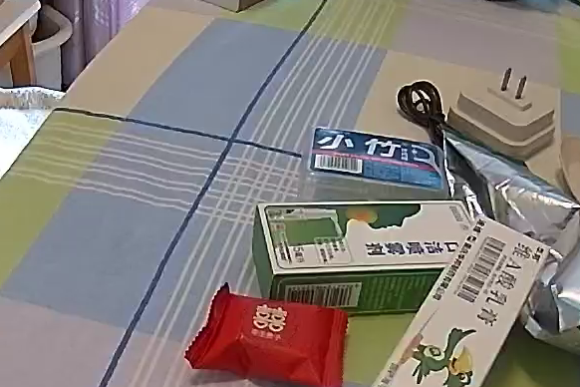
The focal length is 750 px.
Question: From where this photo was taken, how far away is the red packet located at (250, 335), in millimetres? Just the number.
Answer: 324

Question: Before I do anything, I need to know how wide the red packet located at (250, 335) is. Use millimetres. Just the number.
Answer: 36

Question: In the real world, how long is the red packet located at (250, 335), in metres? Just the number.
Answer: 0.063

